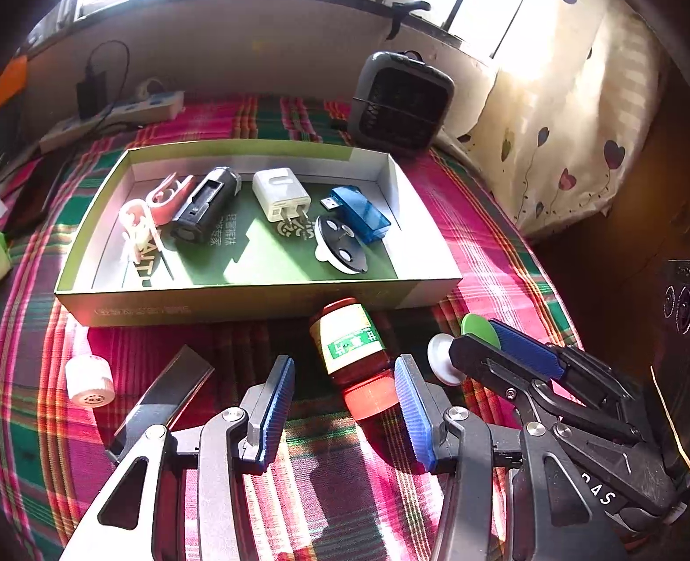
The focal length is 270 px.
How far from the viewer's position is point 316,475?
0.344 feet

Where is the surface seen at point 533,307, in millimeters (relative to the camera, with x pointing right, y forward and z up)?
(194, 228, -25)

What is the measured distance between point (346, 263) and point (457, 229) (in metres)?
0.157

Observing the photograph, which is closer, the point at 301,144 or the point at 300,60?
the point at 301,144

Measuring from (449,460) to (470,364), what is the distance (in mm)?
60

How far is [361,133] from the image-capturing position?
0.298m

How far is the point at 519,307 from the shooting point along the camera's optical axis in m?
0.219

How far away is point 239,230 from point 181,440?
0.467 ft

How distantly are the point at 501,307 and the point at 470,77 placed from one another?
0.489 metres

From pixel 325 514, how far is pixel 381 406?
6.3cm

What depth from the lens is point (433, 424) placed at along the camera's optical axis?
71 mm

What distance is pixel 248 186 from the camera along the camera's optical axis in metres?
0.204

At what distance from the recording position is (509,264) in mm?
258

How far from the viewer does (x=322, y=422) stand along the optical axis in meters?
0.122

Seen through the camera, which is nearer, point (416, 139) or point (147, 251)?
point (147, 251)

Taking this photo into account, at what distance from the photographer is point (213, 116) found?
0.921ft

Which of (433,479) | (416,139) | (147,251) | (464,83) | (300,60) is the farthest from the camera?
(464,83)

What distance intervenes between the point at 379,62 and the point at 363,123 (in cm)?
8.1

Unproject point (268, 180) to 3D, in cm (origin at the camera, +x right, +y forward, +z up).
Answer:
(-5.6, 18.4, 7.4)

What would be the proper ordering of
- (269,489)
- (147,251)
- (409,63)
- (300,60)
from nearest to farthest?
(269,489) → (147,251) → (409,63) → (300,60)

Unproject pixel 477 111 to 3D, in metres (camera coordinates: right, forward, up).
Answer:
(0.260, 0.412, 0.336)

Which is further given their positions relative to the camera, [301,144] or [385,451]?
[301,144]

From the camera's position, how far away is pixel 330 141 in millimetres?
300
